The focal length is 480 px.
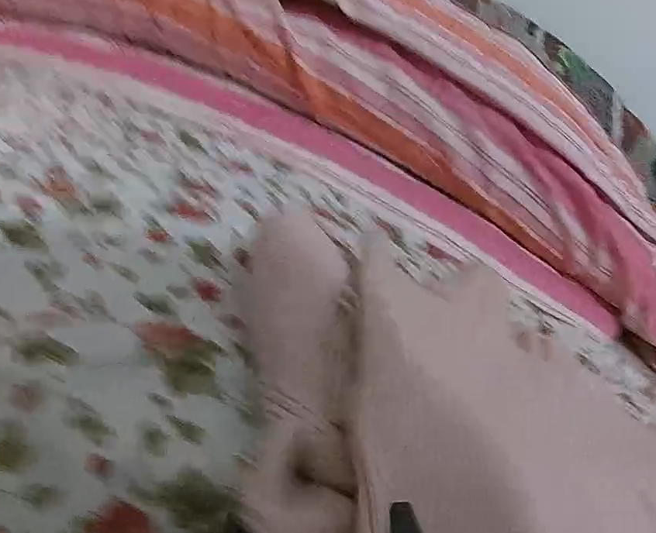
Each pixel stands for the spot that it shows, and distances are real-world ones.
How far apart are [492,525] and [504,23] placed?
59.4 centimetres

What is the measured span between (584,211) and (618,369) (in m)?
0.181

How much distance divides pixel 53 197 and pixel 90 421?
0.446 ft

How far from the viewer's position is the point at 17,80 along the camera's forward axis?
1.012ft

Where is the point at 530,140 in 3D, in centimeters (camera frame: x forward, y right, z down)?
(46.2, 20.8, -14.3)

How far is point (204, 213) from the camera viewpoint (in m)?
0.260

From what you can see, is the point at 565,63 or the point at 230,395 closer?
the point at 230,395

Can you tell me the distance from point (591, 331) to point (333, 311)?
407mm

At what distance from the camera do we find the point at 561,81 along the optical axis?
0.526 metres

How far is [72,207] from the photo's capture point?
0.681 ft

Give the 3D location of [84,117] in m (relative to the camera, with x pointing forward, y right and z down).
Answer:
(0.299, -0.167, -0.116)

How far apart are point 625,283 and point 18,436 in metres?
0.581

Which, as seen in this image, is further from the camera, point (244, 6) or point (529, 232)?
point (529, 232)

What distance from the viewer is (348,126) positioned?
18.59 inches

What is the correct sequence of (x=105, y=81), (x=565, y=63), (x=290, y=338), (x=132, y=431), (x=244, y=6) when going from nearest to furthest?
(x=132, y=431), (x=290, y=338), (x=105, y=81), (x=244, y=6), (x=565, y=63)

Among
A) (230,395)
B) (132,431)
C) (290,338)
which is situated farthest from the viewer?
(290,338)

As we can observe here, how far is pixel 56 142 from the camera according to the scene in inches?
9.95

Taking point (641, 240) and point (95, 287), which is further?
point (641, 240)

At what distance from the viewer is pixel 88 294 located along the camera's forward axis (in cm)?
16.4

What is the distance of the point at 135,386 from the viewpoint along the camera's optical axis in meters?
0.140

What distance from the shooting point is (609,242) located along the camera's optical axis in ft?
1.559

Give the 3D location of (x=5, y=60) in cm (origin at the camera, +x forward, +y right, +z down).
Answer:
(33.9, -28.4, -21.5)

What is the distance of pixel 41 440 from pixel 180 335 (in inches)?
2.70
